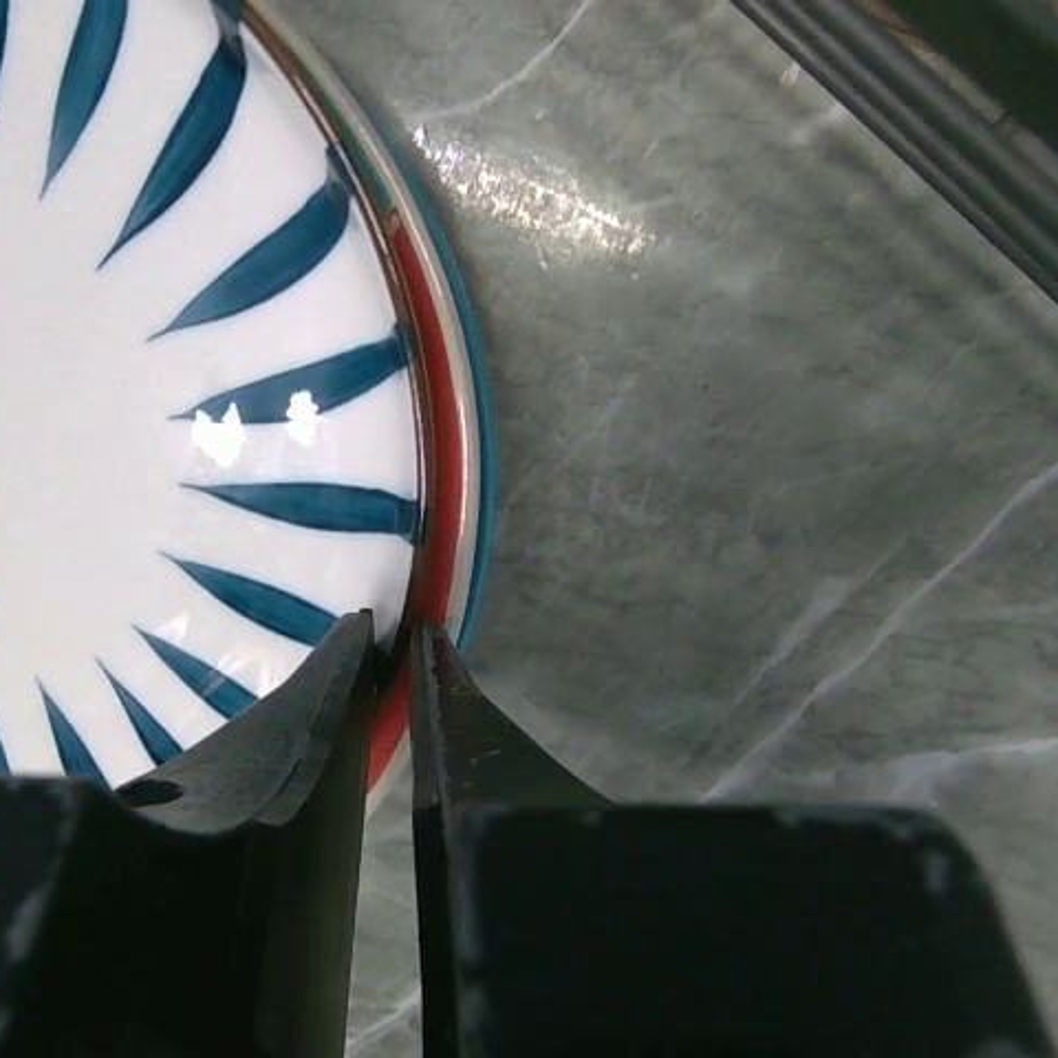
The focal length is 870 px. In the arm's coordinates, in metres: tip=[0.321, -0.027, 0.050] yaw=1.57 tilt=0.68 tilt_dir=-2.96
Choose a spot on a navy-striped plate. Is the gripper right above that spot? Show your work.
Navy-striped plate: at (73, 402)
Where the gripper would land: (430, 576)
Gap right in the image: about -0.074 m
Gap up in the image: about 0.038 m
Image right, in the arm's axes = (cos(yaw), sin(yaw)) = (cos(1.57), sin(1.57)) = (0.001, 1.000)
Image up, in the arm's axes = (-sin(yaw), cos(yaw)) = (-1.000, 0.001)
Move = gap right * image right + gap up * image up = -0.074 * (0.001, 1.000) + 0.038 * (-1.000, 0.001) = (-0.038, -0.074) m
Goal = tip + move = (0.321, -0.027) + (-0.038, -0.074) = (0.283, -0.101) m
Distance to move = sqrt((-0.038)^2 + (-0.074)^2) = 0.083 m
Lined up (within 0.02 m)? 0.083 >= 0.02, so no
